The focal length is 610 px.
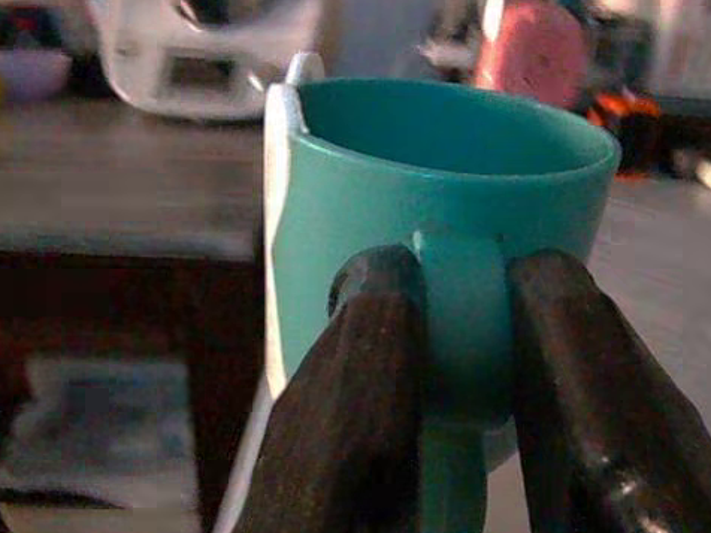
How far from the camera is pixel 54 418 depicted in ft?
3.136

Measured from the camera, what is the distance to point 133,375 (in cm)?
105.8

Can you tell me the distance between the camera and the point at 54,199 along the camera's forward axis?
513 millimetres

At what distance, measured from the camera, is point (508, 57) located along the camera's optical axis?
0.648m

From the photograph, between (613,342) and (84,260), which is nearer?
(613,342)

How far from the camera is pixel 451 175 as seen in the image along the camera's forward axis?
10.0 cm

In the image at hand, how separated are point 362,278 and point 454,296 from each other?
0.014 m

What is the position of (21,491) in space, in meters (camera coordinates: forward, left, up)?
(0.865, 0.451, -0.305)

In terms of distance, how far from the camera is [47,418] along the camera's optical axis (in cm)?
95.6

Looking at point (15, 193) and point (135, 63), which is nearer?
point (15, 193)

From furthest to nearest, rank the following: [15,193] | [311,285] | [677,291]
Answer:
[15,193], [677,291], [311,285]

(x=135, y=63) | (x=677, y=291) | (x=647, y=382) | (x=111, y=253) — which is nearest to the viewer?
(x=647, y=382)

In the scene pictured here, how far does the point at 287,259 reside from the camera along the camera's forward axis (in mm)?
131

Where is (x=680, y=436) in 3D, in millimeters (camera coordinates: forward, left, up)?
(61, -33, -18)

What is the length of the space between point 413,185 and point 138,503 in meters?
0.888

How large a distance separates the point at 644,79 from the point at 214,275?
58.7 centimetres

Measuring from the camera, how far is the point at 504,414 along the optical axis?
8.7 cm

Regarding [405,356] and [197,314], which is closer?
[405,356]

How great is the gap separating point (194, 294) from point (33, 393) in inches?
29.31

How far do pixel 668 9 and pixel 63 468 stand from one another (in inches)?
38.94

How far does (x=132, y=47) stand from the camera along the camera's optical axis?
0.820 metres

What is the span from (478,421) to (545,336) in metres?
0.021

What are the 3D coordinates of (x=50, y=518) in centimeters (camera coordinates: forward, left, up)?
(89.2, 42.6, -35.2)
